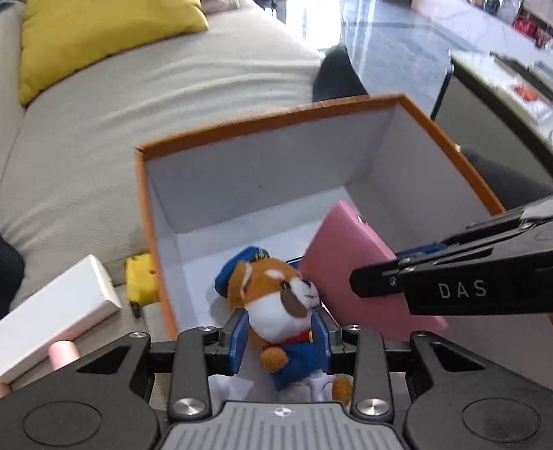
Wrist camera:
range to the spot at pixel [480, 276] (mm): 83
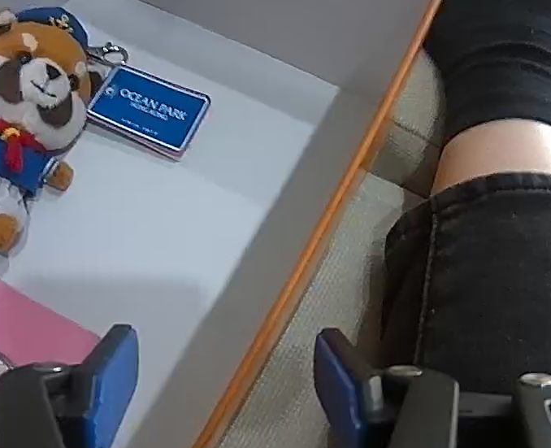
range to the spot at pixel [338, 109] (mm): 341
